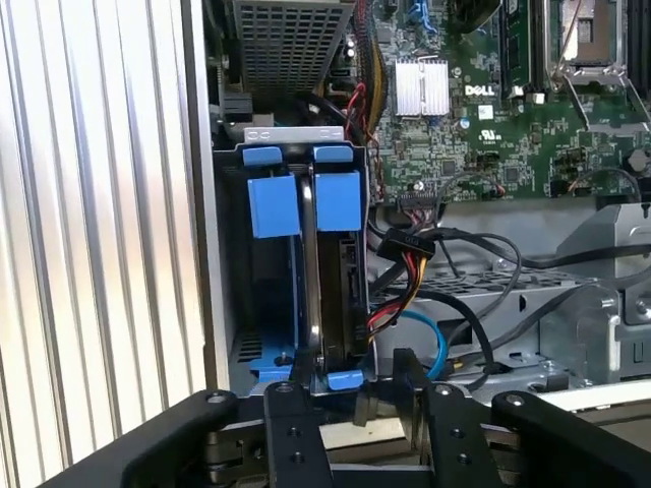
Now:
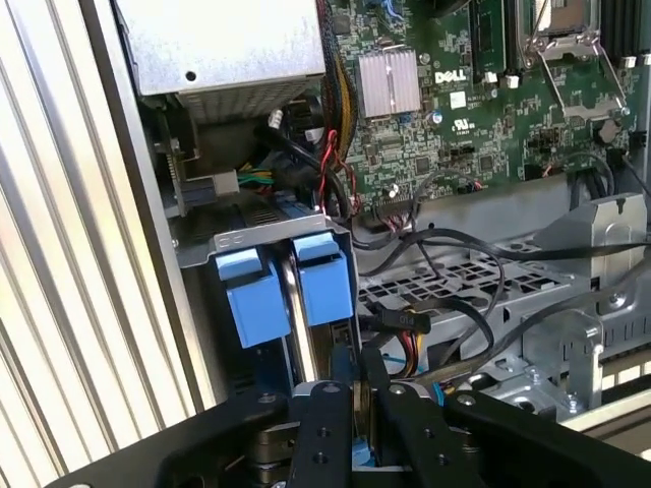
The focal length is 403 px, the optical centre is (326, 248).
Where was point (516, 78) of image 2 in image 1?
[542, 95]
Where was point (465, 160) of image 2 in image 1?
[490, 168]
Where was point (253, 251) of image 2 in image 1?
[277, 149]
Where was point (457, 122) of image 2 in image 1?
[484, 132]
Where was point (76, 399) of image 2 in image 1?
[92, 348]
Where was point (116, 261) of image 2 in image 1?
[155, 220]
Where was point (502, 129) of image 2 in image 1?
[529, 145]
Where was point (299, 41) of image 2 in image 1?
out of view
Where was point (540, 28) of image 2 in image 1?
[567, 57]
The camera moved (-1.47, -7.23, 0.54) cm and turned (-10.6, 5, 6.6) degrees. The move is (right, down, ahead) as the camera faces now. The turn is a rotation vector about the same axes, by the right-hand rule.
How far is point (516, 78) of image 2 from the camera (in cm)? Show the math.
In image 1: (542, 95)
Lens distortion: small
Corrected for the turn = (542, 95) rotated by (10.6, -5, -6.6) degrees = (493, -13)
Shift in y = -13 - 78 = -91 px
Pixels from centre = -13 - 248 = -261 px
Depth = (focal length × move down - pixels from centre × move ahead) / shift = (403 × (-7.23) - (-261) × 0.54) / (-91) = (-2913.69 - (-140.94)) / (-91) = -2772.75 / (-91) = 30.5 cm
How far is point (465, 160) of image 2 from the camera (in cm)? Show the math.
In image 1: (490, 168)
Lens distortion: small
Corrected for the turn = (490, 168) rotated by (10.6, -5, -6.6) degrees = (444, 73)
Shift in y = 73 - 160 = -87 px
Pixels from centre = 73 - 248 = -175 px
Depth = (focal length × move down - pixels from centre × move ahead) / shift = (403 × (-7.23) - (-175) × 0.54) / (-87) = (-2913.69 - (-94.5)) / (-87) = -2819.19 / (-87) = 32.4 cm
